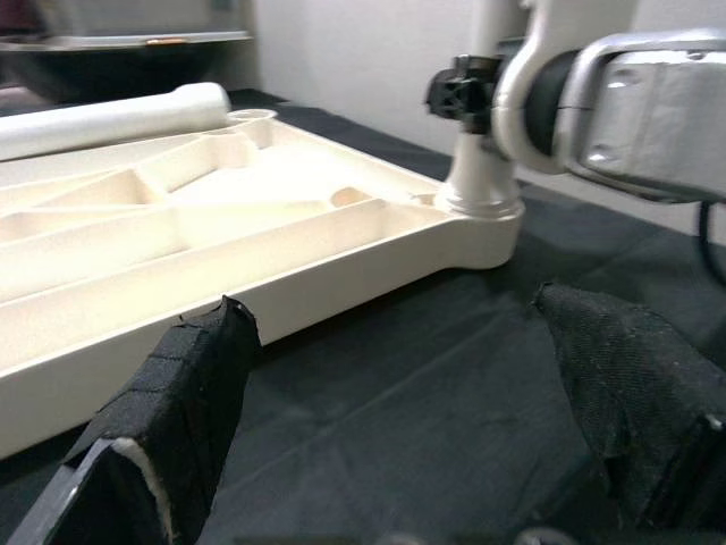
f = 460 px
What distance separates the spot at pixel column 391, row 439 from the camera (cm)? 18.5 centimetres
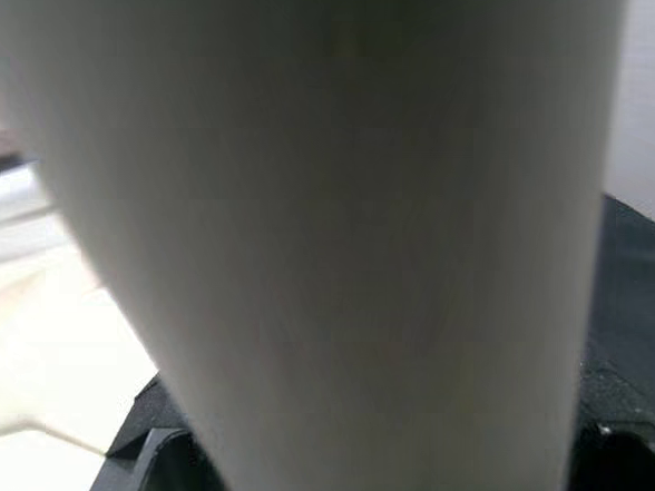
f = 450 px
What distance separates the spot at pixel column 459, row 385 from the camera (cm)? 5.1 centimetres
